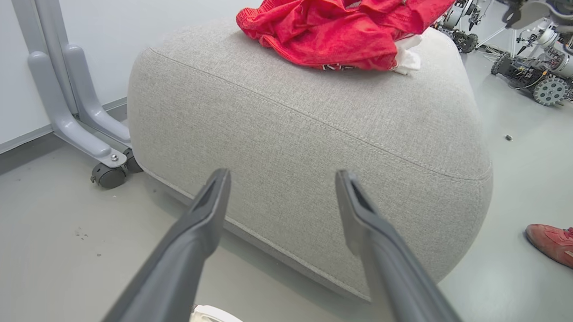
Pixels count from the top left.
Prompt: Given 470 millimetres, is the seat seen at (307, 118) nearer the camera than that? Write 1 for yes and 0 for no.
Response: 1

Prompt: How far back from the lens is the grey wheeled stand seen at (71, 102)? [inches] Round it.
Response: 22 inches.

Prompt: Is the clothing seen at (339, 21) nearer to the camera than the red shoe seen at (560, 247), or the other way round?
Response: The clothing.

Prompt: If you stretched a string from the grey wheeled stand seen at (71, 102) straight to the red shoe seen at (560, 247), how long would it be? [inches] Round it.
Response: 48 inches.

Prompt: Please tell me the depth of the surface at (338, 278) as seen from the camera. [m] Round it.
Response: 0.37 metres.

